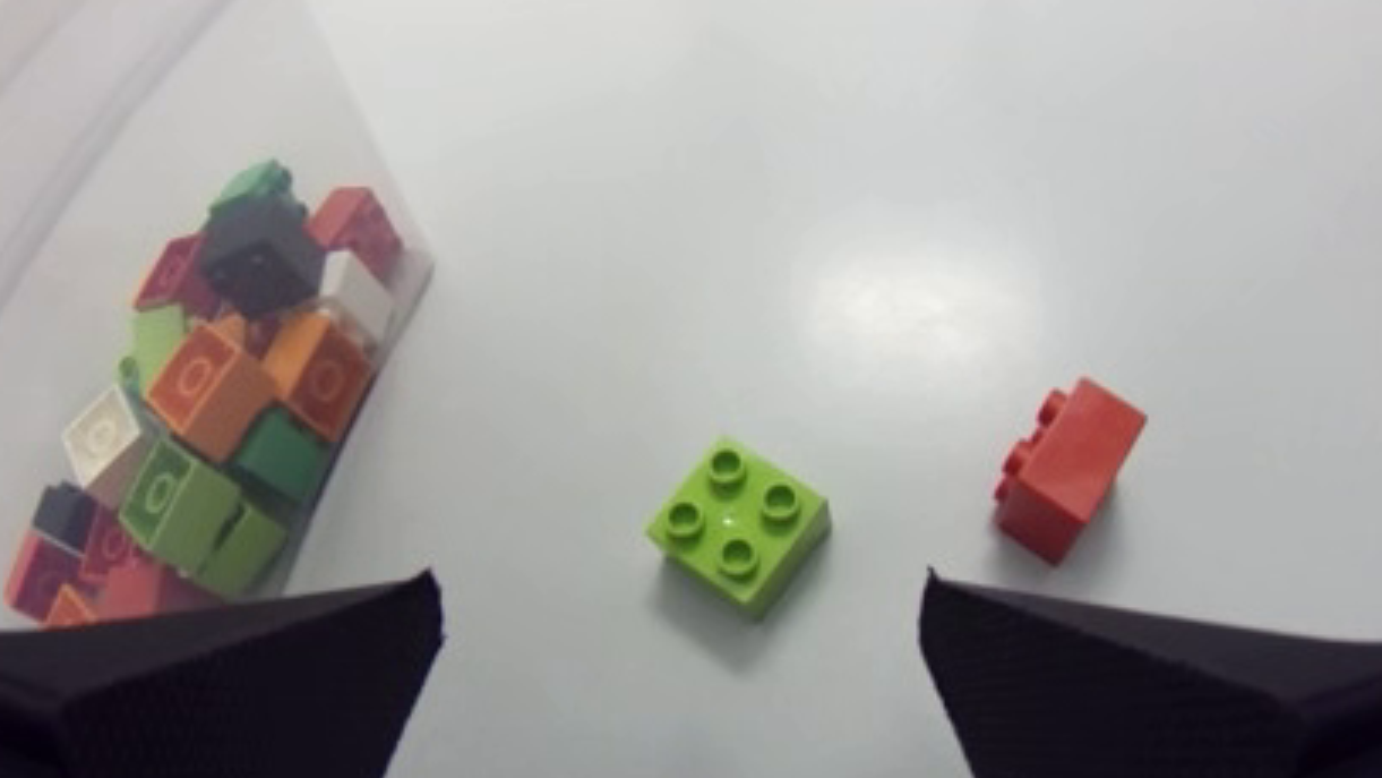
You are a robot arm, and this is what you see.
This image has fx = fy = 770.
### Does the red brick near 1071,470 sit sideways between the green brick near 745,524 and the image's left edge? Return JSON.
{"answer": "no"}

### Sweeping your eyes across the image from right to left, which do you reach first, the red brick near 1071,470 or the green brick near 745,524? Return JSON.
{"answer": "the red brick"}

